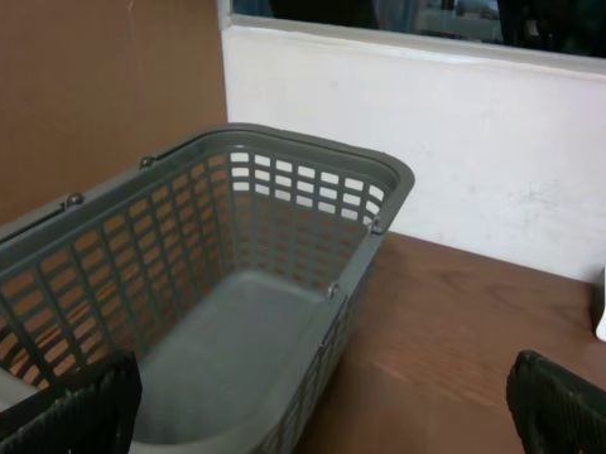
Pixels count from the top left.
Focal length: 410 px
Q1. Is it the case that the point at (225,304) lies farther from the camera than the point at (157,386)? Return a boolean.
A1. true

Q2. Estimate the distance from the camera to the point at (505,232). Measure in centimetres. Just the number.
A2. 76.0

Q3. I want to know how far the point at (537,372) is from the camera. Measure in centimetres. Just the number.
A3. 8.1

Q4. Depth of the point at (602,244) from the viewer in centimetres? Just the number.
A4. 69.2

Q5. I want to know how far the point at (380,56) is from the camera. Measure in centimetres. Just the number.
A5. 70.8

